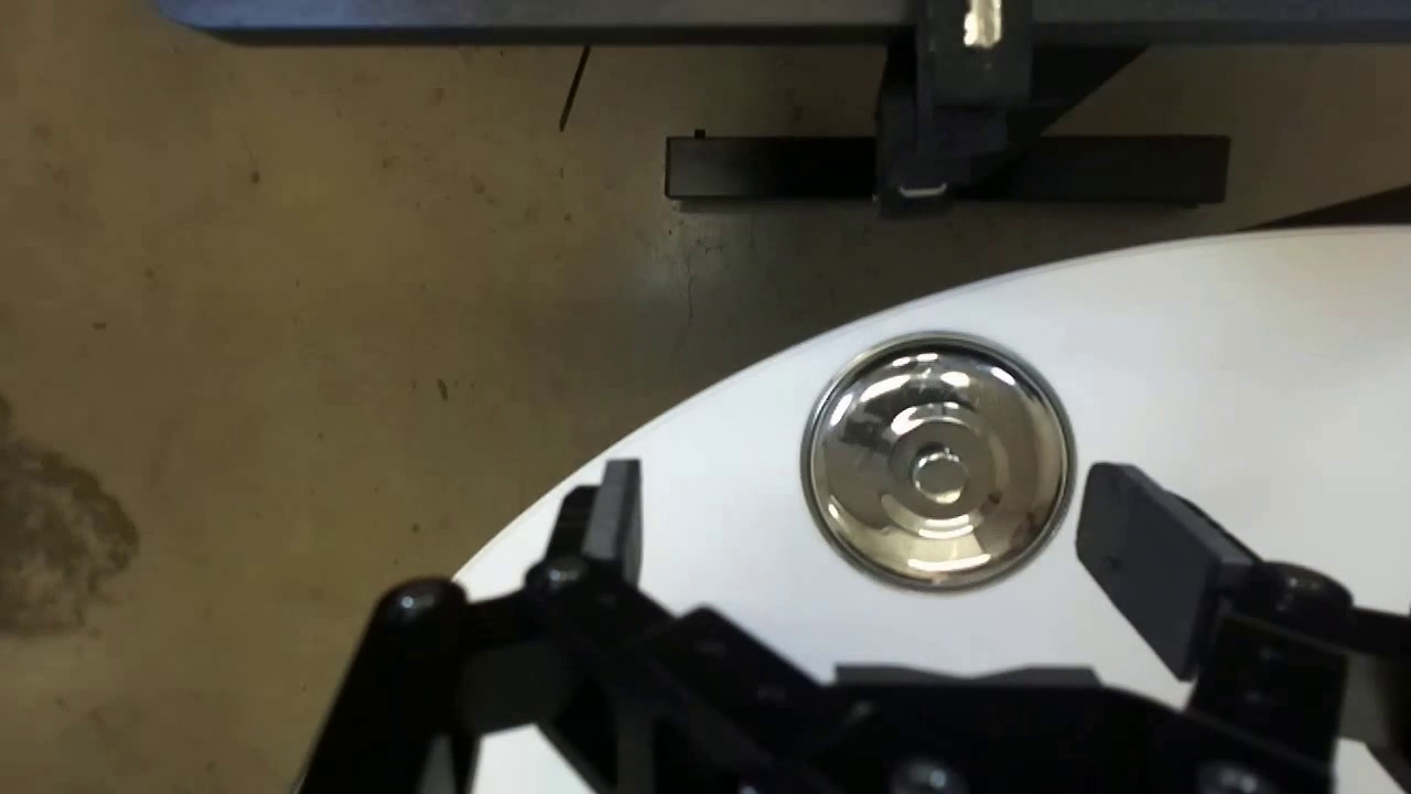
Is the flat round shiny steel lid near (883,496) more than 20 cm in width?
No
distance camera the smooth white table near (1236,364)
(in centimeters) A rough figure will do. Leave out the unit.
27
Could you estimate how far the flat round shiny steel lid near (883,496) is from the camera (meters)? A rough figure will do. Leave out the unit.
0.28
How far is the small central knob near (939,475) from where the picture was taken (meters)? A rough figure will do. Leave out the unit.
0.28
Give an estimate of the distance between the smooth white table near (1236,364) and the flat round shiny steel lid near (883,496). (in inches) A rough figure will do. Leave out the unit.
5
